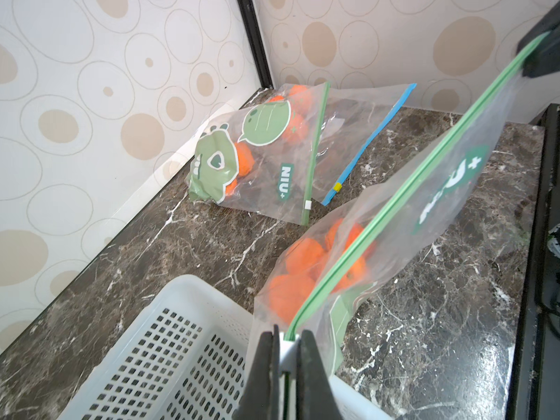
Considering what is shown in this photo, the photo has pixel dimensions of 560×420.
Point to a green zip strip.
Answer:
(406, 188)

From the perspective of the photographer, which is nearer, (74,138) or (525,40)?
(525,40)

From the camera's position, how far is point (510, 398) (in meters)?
0.257

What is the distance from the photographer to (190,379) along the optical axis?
34.3 cm

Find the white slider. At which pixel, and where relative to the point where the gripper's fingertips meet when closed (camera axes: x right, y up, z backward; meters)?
(288, 351), offset (0.001, 0.002, 0.009)

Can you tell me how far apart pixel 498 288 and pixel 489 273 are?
0.021 metres

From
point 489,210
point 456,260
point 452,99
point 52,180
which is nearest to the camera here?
point 456,260

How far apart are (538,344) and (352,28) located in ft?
2.127

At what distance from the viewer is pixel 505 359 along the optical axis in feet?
0.904

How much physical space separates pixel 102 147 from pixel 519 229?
78.8cm

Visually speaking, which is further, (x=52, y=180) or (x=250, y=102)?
(x=250, y=102)

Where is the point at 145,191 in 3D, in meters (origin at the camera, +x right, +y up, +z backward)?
(-0.348, 0.045, -0.617)

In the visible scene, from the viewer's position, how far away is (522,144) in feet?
1.395

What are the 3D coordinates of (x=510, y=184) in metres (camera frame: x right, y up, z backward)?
(0.392, 0.040, -0.390)

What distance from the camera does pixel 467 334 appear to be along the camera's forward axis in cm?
29.7

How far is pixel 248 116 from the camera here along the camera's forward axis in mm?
487

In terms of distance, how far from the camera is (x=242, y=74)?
0.756 meters

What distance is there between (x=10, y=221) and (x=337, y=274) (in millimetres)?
621

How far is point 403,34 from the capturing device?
51.8 cm
